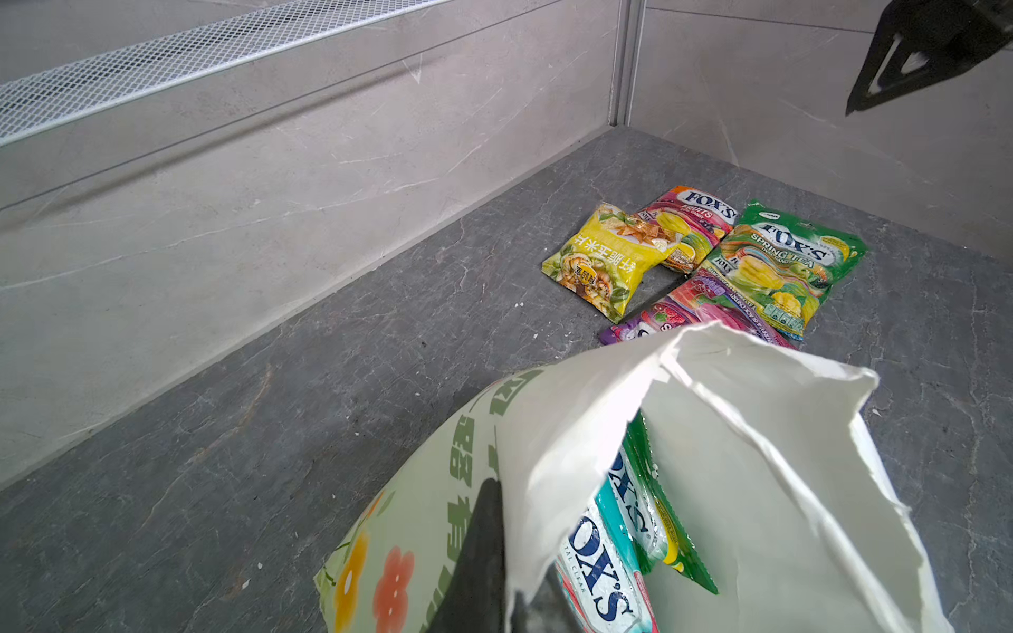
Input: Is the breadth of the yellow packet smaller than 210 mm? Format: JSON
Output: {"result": true}
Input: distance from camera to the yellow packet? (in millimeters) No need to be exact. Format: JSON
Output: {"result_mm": 453}
